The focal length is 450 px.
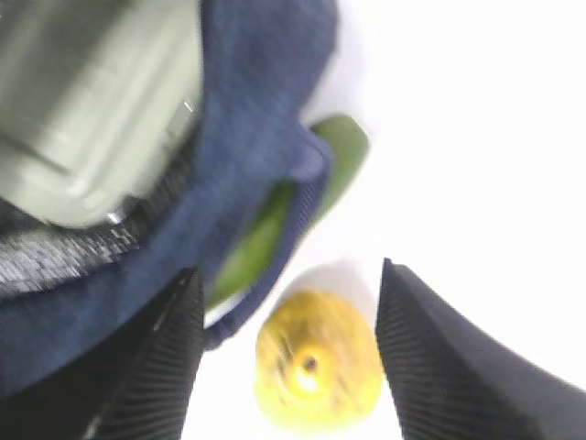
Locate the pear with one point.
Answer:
[316,371]

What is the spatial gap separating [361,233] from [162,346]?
182mm

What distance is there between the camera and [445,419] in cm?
7.6

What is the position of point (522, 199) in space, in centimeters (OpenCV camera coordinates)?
(11.7, -0.2, 23.3)

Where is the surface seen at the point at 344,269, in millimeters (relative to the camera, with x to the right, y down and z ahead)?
(28, 38, 254)

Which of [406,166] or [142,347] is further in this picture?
[406,166]

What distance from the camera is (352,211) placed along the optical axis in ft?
0.848

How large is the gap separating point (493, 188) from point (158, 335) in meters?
0.204

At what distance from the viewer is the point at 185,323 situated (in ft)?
0.325

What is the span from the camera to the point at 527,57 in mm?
244

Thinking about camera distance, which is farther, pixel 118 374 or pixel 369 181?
pixel 369 181

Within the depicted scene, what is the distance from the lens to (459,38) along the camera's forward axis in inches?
10.10

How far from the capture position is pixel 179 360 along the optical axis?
0.313ft

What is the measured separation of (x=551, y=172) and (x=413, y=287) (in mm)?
168

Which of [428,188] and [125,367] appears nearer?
[125,367]

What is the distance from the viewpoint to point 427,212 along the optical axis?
9.69 inches

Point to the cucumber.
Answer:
[279, 215]

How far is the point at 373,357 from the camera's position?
237 mm
